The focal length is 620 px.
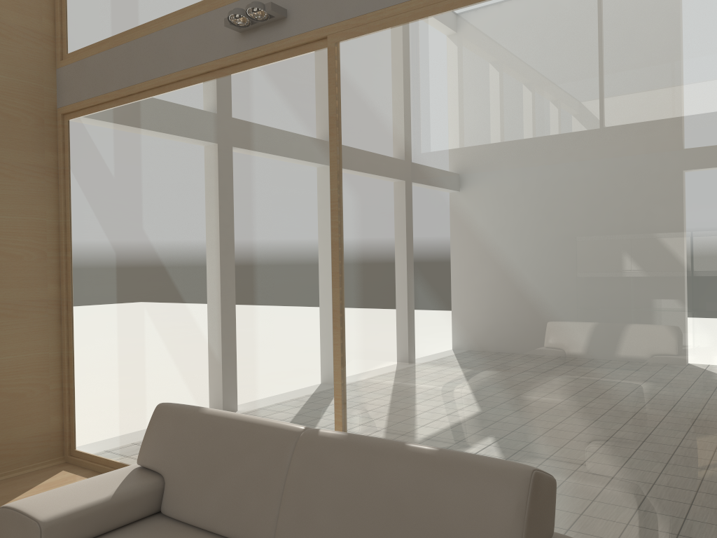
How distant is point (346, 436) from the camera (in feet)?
7.30

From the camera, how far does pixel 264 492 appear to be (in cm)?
228

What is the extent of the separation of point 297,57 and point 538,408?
7.17 feet

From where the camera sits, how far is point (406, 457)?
6.68 feet

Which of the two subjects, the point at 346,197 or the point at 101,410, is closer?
the point at 346,197

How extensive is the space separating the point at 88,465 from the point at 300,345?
2.27 m

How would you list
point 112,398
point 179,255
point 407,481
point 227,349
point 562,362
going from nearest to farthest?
point 407,481, point 562,362, point 227,349, point 179,255, point 112,398

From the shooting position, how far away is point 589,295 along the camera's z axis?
8.12 feet

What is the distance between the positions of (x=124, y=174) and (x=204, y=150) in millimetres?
827

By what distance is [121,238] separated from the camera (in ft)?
14.2

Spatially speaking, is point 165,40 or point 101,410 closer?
point 165,40

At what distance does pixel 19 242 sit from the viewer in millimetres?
4503

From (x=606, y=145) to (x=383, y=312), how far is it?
1.26 m

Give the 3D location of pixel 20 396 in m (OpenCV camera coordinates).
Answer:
(-2.44, 0.92, 4.49)

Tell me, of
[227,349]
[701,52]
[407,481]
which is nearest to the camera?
[407,481]

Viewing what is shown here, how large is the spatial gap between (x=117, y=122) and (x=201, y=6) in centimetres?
108

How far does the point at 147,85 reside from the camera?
4.10 metres

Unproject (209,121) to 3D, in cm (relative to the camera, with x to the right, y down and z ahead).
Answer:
(-91, -90, 379)

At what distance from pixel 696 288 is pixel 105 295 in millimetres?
3755

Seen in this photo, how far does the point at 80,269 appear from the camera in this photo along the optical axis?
4.63 metres

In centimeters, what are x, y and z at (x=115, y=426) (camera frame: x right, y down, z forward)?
(-172, 112, 440)

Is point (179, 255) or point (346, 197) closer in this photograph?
point (346, 197)

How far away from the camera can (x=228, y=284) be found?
3712mm
